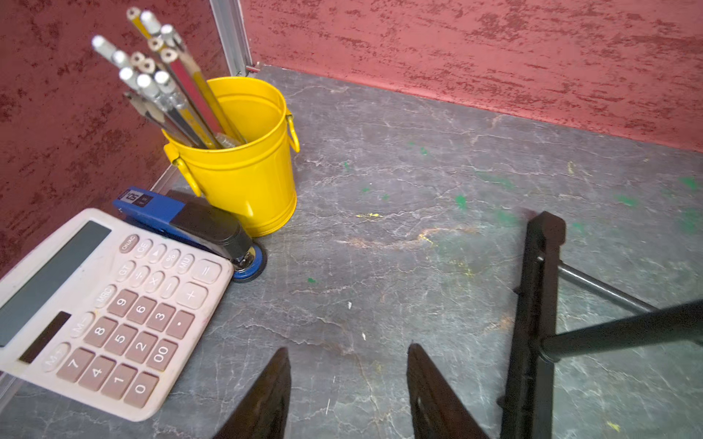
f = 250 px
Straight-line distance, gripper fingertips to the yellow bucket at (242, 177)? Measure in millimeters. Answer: Distance is 160 mm.
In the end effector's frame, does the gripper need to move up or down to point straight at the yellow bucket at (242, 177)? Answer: It's up.
